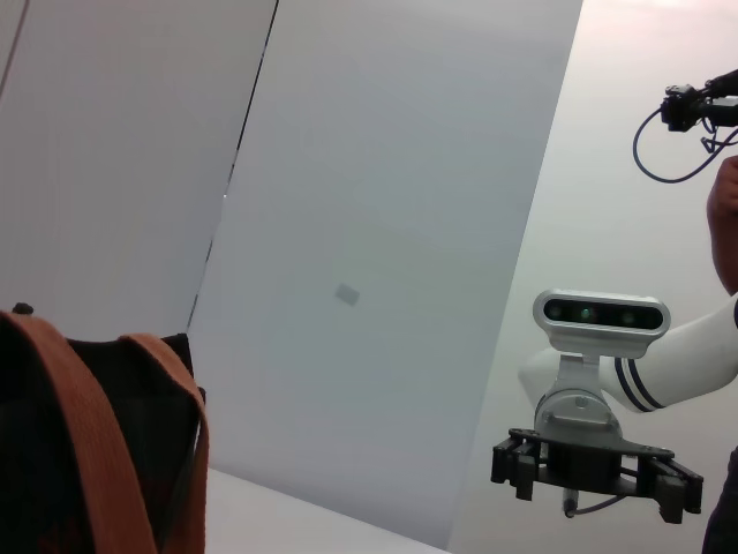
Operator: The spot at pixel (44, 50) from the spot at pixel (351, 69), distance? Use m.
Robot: Estimated: 0.437 metres.
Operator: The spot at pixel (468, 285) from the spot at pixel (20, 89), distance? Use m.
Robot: Estimated: 0.543 metres.
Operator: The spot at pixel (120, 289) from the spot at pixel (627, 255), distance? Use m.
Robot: Estimated: 1.931 metres.
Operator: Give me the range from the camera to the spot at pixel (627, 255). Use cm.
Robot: The camera is 234.3 centimetres from the spot at pixel (627, 255).
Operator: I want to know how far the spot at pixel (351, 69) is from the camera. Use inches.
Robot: Somewhere near 37.3 inches.
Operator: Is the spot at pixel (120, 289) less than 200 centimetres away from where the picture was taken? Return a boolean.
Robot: true
